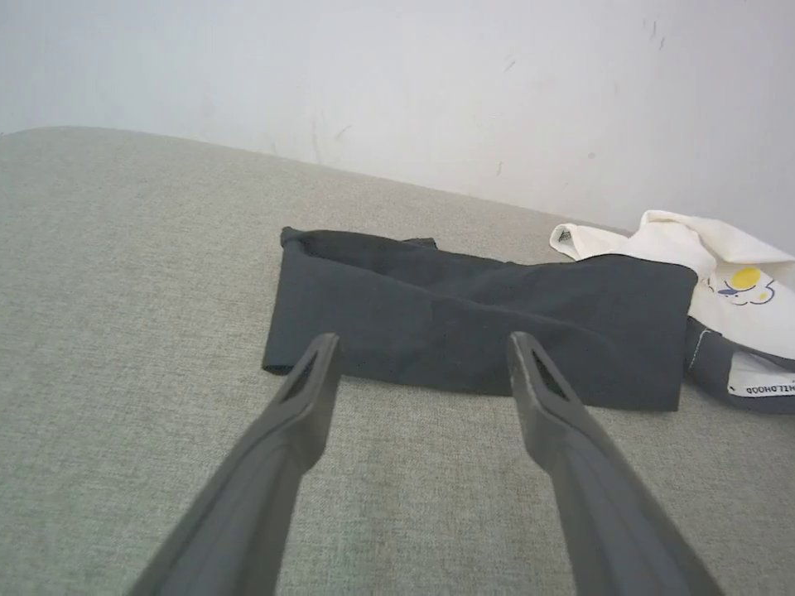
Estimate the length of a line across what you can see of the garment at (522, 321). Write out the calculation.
True size ≈ 22.5 cm
Edge pixels: (277, 296), (683, 338)
Apparent size = √((683 − 277)² + (338 − 296)²) = 408 px
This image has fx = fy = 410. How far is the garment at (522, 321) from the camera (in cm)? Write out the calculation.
Depth = focal length × true size / apparent size = 410 × 22.5 / 408 = 22.6 cm
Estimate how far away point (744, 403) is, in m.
0.241
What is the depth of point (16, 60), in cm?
47.8
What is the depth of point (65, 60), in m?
0.482
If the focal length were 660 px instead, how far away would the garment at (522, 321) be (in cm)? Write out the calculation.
Depth = focal length × true size / apparent size = 660 × 22.5 / 408 = 36.4 cm
